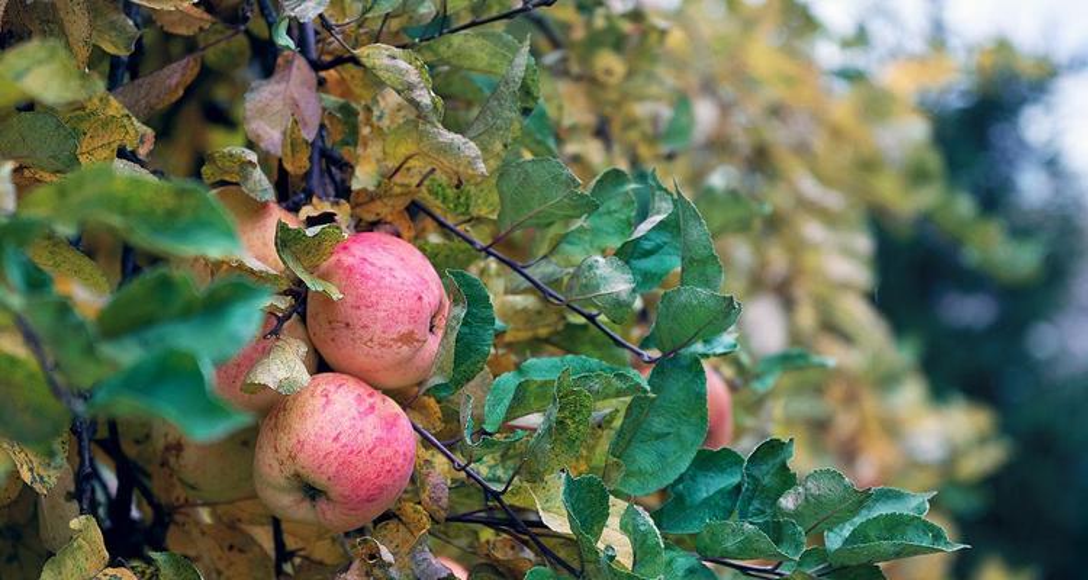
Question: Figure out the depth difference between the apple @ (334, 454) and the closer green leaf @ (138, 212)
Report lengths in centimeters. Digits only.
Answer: 17.7

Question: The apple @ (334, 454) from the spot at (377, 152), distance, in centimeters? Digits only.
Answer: 15.8

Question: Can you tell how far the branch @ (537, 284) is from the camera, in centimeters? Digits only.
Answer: 84.3

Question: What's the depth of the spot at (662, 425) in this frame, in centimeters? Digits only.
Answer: 80.9

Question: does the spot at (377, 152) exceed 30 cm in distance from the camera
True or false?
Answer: true

